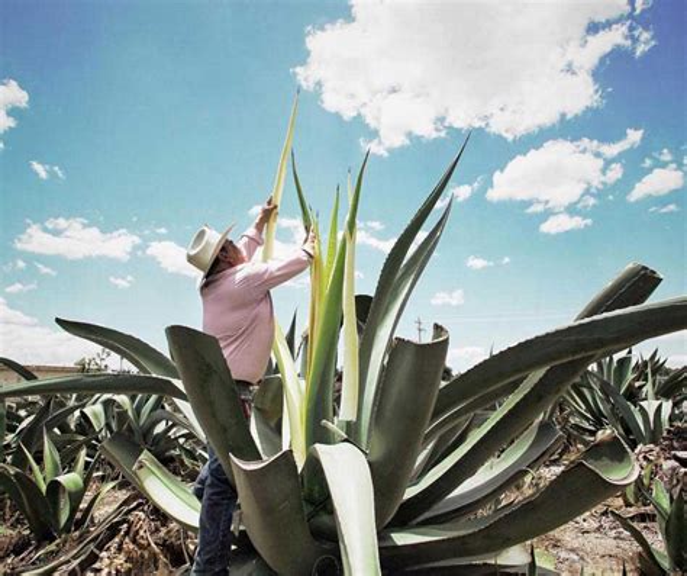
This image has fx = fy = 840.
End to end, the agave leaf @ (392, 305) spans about 154 cm.
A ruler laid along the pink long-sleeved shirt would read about 75 cm.
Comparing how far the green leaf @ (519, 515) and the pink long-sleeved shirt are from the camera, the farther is the pink long-sleeved shirt.
